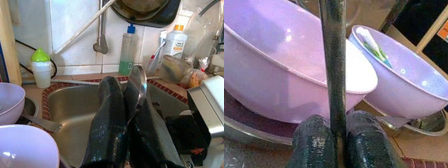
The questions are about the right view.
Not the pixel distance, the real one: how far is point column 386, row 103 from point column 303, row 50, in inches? 3.8 inches
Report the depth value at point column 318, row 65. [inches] 9.2 inches
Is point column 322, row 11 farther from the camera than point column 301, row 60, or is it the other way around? Point column 301, row 60
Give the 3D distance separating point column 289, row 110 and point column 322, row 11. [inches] 3.7 inches
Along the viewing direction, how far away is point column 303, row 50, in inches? 9.3 inches
